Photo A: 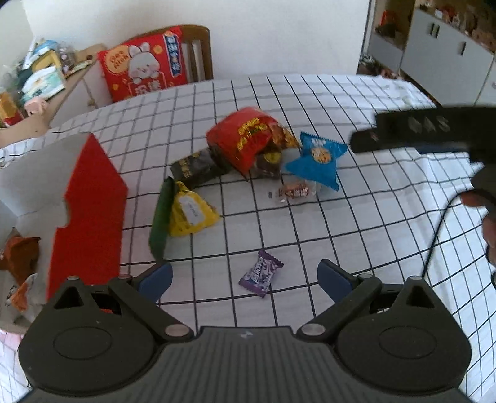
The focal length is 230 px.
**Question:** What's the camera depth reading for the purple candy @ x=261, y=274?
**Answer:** About 21.8 cm.

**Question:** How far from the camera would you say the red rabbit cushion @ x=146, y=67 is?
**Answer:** 73.6 cm from the camera.

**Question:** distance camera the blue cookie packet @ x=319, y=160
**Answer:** Roughly 25.8 cm from the viewpoint.

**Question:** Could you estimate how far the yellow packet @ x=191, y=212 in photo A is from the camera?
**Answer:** The yellow packet @ x=191, y=212 in photo A sits about 23.4 cm away.

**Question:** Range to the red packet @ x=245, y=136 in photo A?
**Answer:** It's roughly 25.6 cm from the lens.

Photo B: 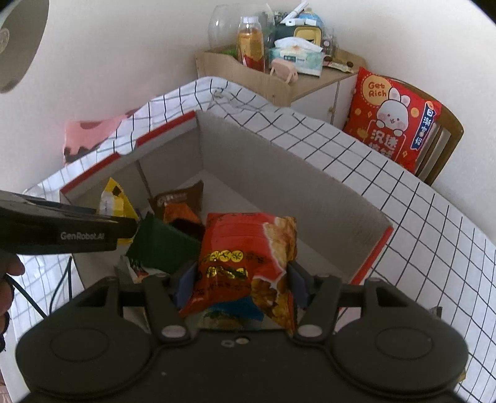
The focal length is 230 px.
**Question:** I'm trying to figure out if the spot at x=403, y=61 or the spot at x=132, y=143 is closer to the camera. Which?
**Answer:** The spot at x=132, y=143 is the nearer one.

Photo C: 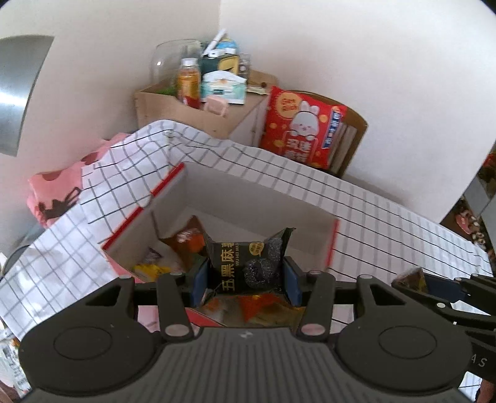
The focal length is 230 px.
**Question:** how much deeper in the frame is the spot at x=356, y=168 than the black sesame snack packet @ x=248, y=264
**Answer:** The spot at x=356, y=168 sits 103.4 cm further back.

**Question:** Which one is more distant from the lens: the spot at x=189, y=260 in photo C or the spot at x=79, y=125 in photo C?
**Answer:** The spot at x=79, y=125 in photo C sits farther back.

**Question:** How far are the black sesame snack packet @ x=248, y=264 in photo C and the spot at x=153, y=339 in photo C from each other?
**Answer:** About 8.9 cm, straight-line.

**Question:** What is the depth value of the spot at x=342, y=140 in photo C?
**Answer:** Its depth is about 103.7 cm.

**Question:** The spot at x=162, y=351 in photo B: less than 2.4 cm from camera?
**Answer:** No.

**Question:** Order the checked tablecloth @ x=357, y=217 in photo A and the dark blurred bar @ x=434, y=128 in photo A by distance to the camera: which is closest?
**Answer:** The nearer one is the dark blurred bar.

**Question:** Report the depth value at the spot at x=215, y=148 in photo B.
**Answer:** Roughly 30.9 cm from the viewpoint.

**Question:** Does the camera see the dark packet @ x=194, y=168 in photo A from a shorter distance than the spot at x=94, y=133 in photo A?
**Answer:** Yes.

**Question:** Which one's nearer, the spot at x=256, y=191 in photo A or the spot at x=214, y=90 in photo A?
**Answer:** The spot at x=256, y=191 in photo A, I think.

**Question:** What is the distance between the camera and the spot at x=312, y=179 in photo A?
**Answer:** I'd say 25.8 cm.

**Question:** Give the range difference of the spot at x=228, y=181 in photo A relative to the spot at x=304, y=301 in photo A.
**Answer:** 8.2 cm behind.

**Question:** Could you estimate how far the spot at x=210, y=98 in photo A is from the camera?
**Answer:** The depth is 39.8 cm.

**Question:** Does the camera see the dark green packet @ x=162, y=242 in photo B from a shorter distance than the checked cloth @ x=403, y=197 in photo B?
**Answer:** Yes.

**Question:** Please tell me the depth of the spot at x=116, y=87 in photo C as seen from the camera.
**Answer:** 54.5 cm.

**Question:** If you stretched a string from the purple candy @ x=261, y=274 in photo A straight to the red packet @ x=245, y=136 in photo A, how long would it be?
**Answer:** Close to 15.0 cm.

